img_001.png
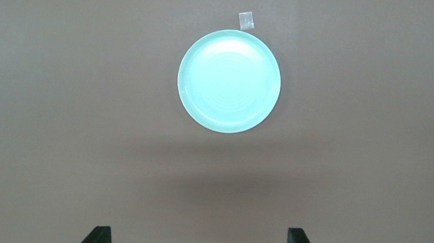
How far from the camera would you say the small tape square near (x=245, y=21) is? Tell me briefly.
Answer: It's about 53.0 centimetres away.
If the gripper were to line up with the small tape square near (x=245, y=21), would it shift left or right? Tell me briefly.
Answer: That's right.
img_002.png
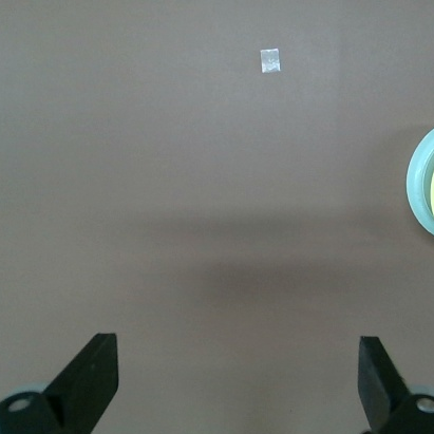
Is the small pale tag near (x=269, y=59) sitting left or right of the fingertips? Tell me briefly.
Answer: Pretty sure it's right.
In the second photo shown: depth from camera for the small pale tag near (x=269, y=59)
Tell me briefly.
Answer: Estimated at 54.0 centimetres.
